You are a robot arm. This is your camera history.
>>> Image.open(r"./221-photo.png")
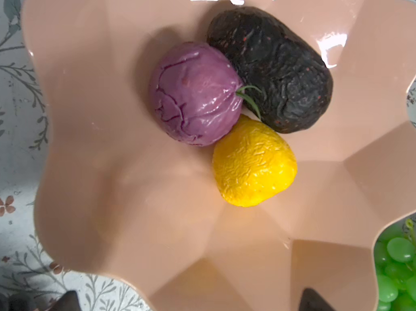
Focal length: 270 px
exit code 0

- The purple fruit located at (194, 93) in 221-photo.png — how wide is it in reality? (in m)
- 0.051 m
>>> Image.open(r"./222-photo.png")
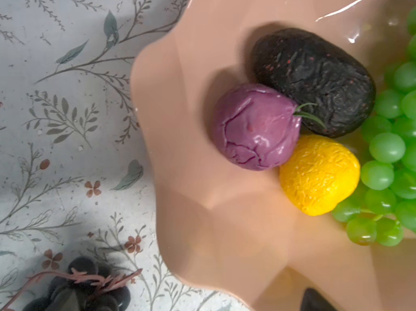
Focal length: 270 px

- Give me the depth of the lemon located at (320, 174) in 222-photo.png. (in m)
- 0.174 m
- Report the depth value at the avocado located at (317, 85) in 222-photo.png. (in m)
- 0.177 m
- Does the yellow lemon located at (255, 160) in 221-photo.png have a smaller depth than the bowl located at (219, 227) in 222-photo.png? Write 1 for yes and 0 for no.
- 1
